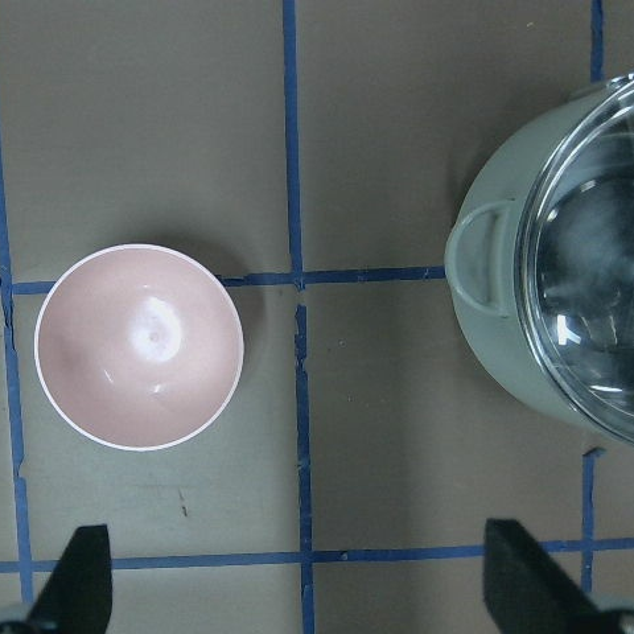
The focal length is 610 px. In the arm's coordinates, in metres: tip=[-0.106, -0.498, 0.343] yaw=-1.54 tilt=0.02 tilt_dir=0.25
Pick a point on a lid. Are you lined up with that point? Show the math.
Lid: at (589, 291)
Where the gripper would land: (262, 353)
Offset right in the image ≈ 0.238 m
Offset up in the image ≈ 0.052 m
Image right, in the arm's axes = (cos(yaw), sin(yaw)) = (cos(-1.54), sin(-1.54)) = (0.031, -1.000)
Image up, in the arm's axes = (-sin(yaw), cos(yaw)) = (1.000, 0.031)
Move = offset right × image right + offset up × image up = 0.238 × (0.031, -1.000) + 0.052 × (1.000, 0.031) = (0.059, -0.236) m
New position = tip + move = (-0.106, -0.498) + (0.059, -0.236) = (-0.047, -0.734) m
Length of the move = √(0.059² + (-0.236)²) = 0.243 m
Lined up (within 0.02 m)? 0.243 ≥ 0.02, so no
